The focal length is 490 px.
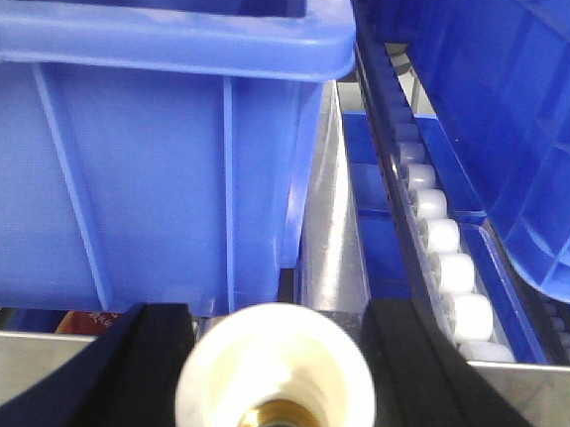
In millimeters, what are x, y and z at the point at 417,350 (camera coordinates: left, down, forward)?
(-24, 25, 92)

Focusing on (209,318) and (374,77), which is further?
(374,77)

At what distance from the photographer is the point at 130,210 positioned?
0.772 feet

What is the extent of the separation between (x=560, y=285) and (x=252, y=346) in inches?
11.15

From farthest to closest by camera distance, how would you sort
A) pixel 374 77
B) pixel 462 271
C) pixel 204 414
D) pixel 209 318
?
1. pixel 374 77
2. pixel 462 271
3. pixel 209 318
4. pixel 204 414

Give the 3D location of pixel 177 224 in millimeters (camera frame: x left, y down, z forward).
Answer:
(53, 5, 240)

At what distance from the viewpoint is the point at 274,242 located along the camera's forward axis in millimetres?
251

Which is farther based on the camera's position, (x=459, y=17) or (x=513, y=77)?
(x=459, y=17)

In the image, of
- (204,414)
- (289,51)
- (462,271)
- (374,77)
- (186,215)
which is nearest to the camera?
(204,414)

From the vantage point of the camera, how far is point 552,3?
29.7cm

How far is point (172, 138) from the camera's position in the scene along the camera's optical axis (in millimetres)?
204

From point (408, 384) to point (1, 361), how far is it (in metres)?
0.252

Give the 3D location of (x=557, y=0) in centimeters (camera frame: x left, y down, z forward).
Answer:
(-16.3, -12.8, 29.2)

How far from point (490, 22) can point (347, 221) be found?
0.196 meters

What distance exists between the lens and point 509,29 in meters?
0.352

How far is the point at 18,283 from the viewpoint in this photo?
0.891ft

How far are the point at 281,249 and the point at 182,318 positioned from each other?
15.9cm

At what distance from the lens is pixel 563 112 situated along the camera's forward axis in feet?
0.949

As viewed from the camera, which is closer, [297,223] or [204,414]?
[204,414]

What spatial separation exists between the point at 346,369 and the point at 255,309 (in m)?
0.021

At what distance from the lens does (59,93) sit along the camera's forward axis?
19.2 centimetres

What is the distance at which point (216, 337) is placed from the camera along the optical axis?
9.6 cm
